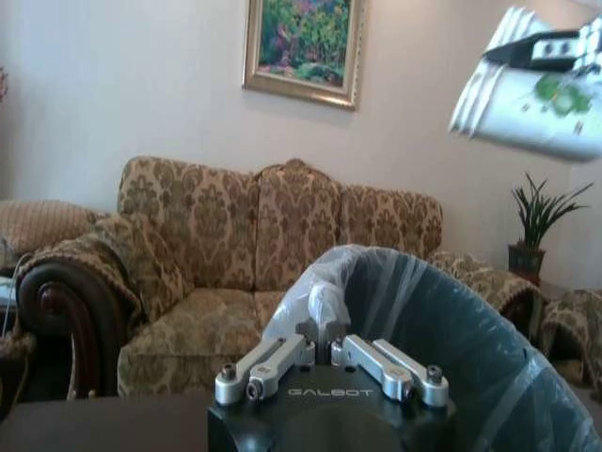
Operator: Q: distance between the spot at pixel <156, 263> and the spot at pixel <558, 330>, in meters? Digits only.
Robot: 1.881
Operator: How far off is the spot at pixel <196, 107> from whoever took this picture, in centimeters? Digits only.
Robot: 199.3
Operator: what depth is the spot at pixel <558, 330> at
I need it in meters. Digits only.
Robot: 1.443
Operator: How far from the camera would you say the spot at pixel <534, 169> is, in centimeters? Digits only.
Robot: 270.5
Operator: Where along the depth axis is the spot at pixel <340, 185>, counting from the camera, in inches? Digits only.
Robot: 80.6
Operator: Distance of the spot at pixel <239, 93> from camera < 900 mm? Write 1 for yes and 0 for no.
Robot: 0
